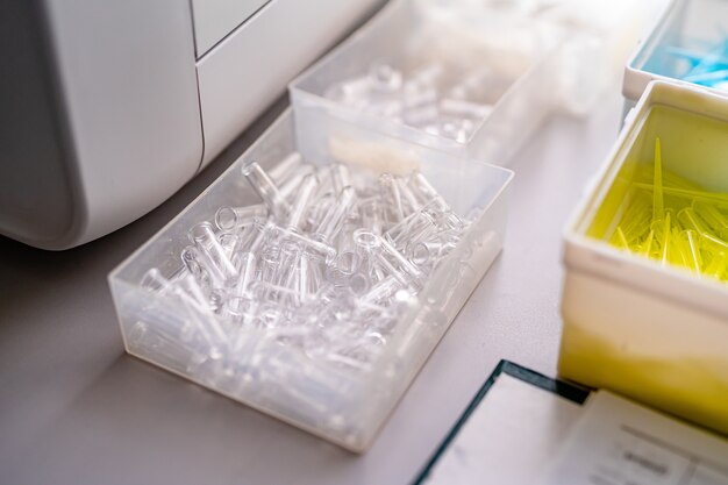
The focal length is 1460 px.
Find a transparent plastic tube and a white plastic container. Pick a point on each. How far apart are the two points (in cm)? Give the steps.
Transparent plastic tube: pixel (213, 254), depth: about 59.7 cm
White plastic container: pixel (305, 376), depth: about 53.7 cm
Offset across the image: about 6.0 cm
Depth offset = 59.7 - 53.7 = 6.0 cm
Straight-line distance = sqrt(offset across the image^2 + depth offset^2) = sqrt(6.0^2 + 6.0^2) = 8.5 cm
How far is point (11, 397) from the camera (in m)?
0.565
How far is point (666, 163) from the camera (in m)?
0.599
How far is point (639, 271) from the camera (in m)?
0.509
